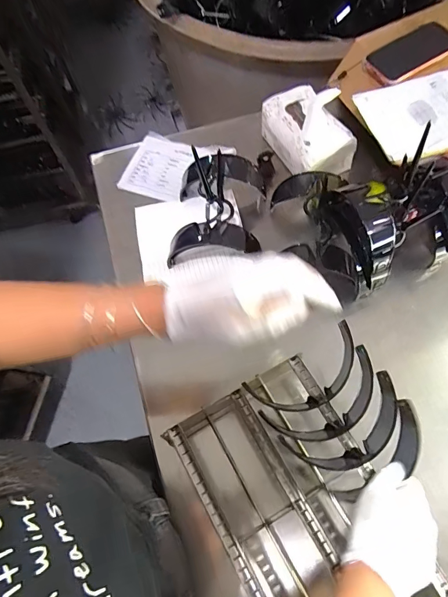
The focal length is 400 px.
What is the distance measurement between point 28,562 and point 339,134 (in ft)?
2.169

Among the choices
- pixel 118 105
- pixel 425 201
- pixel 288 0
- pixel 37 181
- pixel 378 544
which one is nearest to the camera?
pixel 378 544

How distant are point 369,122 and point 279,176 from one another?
16.8cm

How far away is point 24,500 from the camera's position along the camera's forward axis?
0.794 feet

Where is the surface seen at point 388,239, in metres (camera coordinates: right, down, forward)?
(0.236, -0.083, 0.562)

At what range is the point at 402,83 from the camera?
2.164ft

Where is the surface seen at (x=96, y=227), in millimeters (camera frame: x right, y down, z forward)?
(-531, -293, 1747)

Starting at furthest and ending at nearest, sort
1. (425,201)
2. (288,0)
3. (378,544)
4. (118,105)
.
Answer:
(118,105) > (288,0) > (425,201) > (378,544)

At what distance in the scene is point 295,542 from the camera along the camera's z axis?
0.574 m

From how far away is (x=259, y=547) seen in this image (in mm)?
466

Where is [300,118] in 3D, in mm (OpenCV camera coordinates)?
(128, -293, 662)

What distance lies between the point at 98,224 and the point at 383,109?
4.448 ft

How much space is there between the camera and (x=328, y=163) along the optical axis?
0.668 metres

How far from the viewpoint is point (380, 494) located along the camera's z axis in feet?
1.260

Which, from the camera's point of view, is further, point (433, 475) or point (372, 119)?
point (372, 119)

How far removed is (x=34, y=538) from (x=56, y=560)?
20 mm

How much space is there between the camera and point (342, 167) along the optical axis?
697 mm

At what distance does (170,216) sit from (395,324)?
0.420 metres

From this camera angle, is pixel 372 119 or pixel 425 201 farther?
pixel 372 119

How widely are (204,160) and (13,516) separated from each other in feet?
1.775

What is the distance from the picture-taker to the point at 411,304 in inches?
24.14

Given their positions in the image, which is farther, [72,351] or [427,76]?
[427,76]

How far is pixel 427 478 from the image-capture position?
1.685 feet
